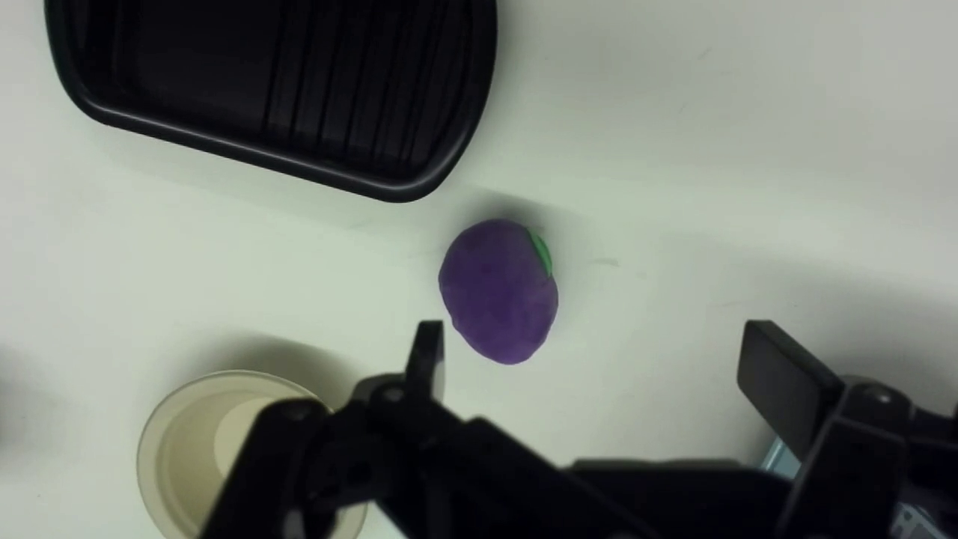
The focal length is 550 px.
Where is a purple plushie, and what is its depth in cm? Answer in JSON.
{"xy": [498, 292], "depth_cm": 29.9}
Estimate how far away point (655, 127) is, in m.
0.333
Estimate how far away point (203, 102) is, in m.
0.342
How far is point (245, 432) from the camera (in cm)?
40.0
